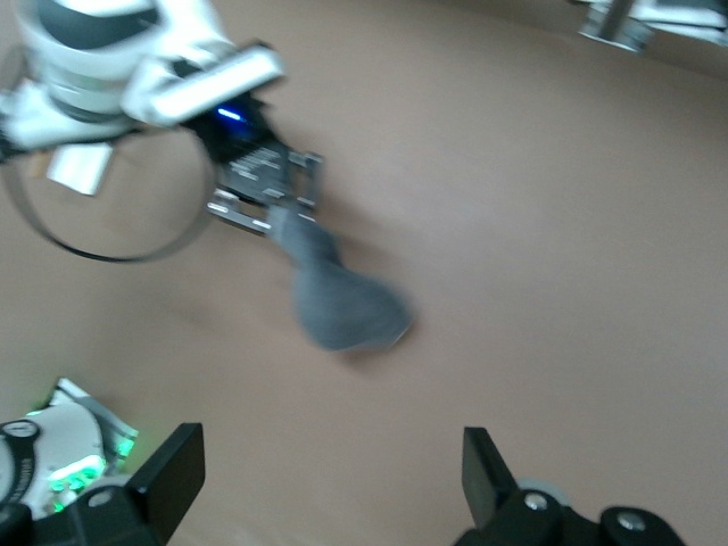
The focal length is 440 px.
[request] Identify whichever of the spot at pixel (485, 253) and the spot at pixel (51, 208) lies farther from the camera.
[reply] The spot at pixel (51, 208).
[request] What's the distance from my viewpoint to the spot at pixel (233, 320) in centimetres?
[reply] 73.4 centimeters.
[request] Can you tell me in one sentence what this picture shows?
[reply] A white robot arm with a dark gripper holds a limp blue-grey piece of fabric over a plain beige-brown surface, with parts of other robot equipment visible around the edges.
[request] Camera-to-spot at pixel (168, 389) range in centimetres?
[reply] 75.4 centimeters.
[request] Camera-to-towel near (339, 303) range in centimetres?
[reply] 57.9 centimeters.
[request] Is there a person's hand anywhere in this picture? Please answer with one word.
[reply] No
